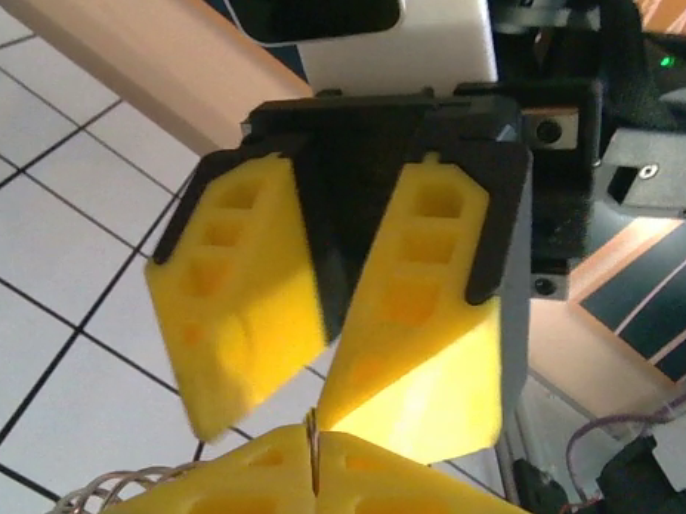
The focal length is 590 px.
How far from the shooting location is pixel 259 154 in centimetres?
14.4

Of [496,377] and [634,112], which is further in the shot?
[634,112]

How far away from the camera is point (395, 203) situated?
12.0 cm

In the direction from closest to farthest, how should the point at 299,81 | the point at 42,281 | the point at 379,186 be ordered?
the point at 379,186 < the point at 42,281 < the point at 299,81

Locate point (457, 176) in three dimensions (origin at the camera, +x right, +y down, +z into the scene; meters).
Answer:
(0.023, -0.017, 0.121)

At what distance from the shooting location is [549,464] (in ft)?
2.17

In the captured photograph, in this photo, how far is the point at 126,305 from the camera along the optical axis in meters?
0.39

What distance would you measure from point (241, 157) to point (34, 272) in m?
0.27

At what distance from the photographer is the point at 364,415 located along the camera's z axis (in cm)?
9.8

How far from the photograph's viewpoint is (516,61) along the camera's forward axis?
0.20m

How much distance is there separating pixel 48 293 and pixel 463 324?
323mm

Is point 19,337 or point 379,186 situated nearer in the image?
point 379,186

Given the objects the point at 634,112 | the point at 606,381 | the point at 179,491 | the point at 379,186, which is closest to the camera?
the point at 179,491

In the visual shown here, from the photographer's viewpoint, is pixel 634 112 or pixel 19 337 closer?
pixel 634 112

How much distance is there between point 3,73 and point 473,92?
1.533 feet

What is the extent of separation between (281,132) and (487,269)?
0.07m

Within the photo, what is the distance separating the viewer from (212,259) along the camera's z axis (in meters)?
0.12

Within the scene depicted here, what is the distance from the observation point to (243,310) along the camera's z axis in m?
0.12

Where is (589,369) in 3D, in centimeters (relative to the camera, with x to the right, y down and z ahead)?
(33.5, 15.4, 82.1)

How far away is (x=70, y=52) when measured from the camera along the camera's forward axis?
24.89 inches

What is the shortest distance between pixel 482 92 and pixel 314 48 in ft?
0.15

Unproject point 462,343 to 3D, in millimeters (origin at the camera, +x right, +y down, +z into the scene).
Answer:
(20, 15, 100)

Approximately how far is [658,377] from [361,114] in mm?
819
